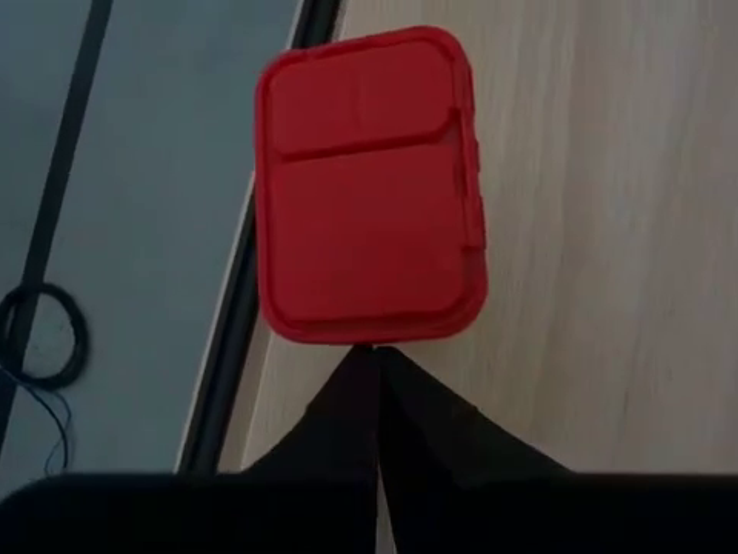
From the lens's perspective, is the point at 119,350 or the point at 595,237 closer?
the point at 595,237

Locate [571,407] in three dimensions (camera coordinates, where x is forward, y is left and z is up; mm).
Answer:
(161, -63, -41)

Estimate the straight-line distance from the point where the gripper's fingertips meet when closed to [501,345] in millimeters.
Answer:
71

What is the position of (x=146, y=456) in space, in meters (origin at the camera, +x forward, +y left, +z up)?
(1.167, 0.542, -0.437)

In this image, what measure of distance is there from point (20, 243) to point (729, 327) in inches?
61.94

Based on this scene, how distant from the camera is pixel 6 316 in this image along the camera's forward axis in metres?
1.284

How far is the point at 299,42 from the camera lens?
311 mm

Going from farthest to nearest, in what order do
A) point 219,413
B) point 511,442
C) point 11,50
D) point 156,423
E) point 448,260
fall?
point 11,50
point 156,423
point 219,413
point 448,260
point 511,442

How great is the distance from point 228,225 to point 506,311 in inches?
43.18

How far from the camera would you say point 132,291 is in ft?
3.998

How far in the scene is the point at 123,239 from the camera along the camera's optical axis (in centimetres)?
123.9

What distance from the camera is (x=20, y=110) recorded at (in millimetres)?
1343

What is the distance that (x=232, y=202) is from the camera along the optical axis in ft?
3.899

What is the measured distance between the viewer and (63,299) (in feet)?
4.118

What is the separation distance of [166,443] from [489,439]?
4.144 ft

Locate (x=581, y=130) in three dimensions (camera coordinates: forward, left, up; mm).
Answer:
(169, -70, 48)

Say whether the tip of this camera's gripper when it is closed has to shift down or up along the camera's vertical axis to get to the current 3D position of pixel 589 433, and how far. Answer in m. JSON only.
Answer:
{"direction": "down", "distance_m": 0.029}

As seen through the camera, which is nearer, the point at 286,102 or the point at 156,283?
the point at 286,102

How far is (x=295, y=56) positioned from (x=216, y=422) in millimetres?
275

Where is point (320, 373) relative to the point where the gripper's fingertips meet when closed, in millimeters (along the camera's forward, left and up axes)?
(70, 20, -15)

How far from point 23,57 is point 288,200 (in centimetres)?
171.2

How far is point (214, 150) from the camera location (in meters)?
1.213

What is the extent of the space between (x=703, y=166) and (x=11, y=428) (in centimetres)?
158.4

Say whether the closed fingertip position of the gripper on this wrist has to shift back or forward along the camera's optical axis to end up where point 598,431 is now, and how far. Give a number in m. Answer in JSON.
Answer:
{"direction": "forward", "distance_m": 0.049}

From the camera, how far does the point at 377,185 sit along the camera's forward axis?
0.094 metres

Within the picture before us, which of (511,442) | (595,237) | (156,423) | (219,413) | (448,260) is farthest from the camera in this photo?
(156,423)

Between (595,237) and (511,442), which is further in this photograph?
(595,237)
